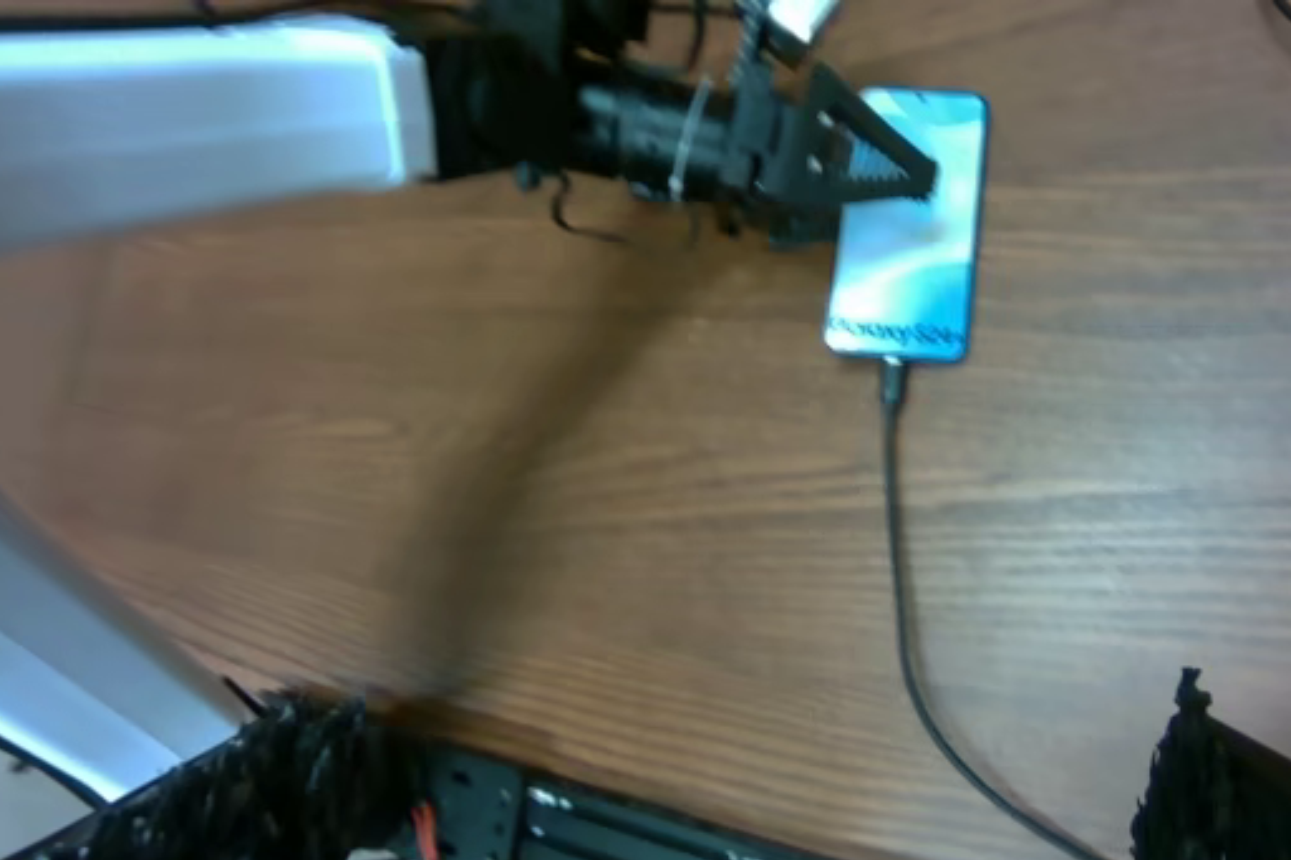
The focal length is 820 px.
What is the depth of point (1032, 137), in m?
0.450
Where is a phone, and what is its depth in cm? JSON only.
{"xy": [906, 243], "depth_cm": 45.7}
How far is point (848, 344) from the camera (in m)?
0.462
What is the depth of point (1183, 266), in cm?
40.5
